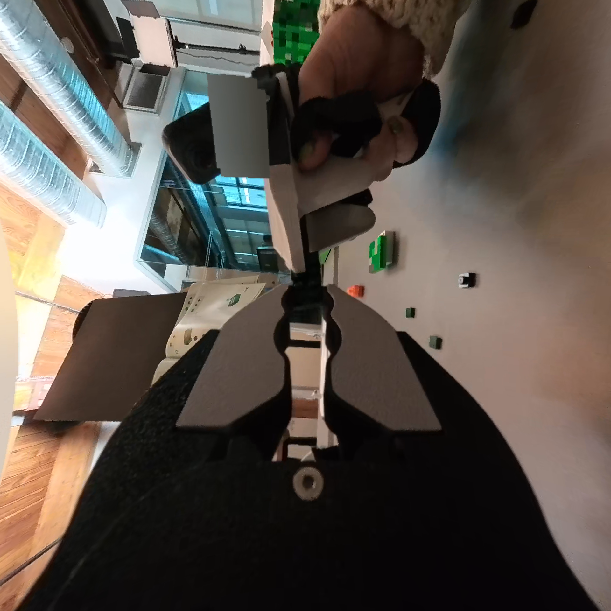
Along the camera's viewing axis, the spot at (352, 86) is 0.157 meters out.
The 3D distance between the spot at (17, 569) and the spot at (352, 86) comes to 4.053 meters.
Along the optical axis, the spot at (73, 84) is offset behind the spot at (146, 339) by 1.651 meters.
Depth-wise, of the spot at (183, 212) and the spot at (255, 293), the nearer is the spot at (255, 293).
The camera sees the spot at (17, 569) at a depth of 2.215 meters.
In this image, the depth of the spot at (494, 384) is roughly 0.124 meters.
